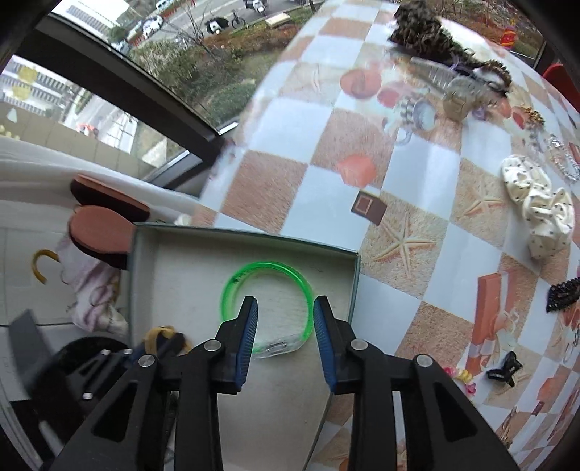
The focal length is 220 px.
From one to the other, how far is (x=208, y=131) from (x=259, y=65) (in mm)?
1383

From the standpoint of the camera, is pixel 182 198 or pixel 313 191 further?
pixel 182 198

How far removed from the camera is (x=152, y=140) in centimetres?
182.9

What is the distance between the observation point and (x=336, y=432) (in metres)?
0.150

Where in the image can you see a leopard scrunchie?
(420, 25)

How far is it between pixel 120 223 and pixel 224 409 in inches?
15.98

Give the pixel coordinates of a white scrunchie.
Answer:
[536, 206]

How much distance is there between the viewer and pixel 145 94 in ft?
1.177

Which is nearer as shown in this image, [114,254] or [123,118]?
[114,254]

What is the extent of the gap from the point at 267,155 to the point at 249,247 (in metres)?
0.086

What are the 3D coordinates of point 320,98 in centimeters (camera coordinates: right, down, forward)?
(3.6, -14.5, 18.1)

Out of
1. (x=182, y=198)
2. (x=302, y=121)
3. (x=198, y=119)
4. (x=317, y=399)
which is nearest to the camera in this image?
(x=317, y=399)

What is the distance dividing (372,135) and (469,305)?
16.6cm

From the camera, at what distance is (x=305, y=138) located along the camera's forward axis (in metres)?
0.182

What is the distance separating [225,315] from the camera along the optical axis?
6.82 inches

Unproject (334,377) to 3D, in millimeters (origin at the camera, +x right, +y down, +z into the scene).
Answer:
(17, 45, 66)

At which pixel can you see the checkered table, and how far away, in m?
(416,180), 0.152 m

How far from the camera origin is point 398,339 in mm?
146

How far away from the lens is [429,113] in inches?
5.89

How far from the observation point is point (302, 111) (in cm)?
18.6
